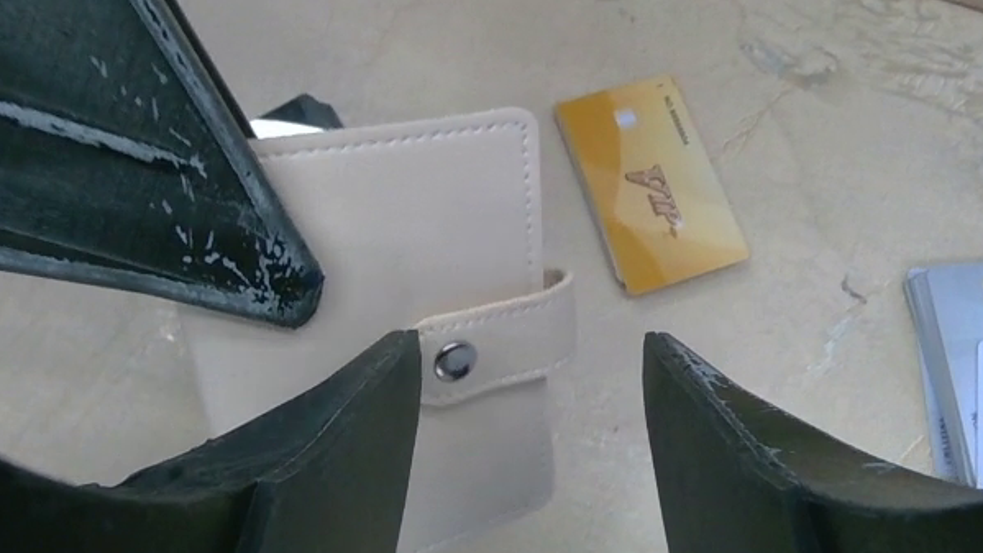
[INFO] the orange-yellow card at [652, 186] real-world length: 9.1 centimeters.
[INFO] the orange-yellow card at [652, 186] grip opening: 5.5 centimeters.
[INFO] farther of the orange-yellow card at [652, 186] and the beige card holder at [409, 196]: The orange-yellow card.
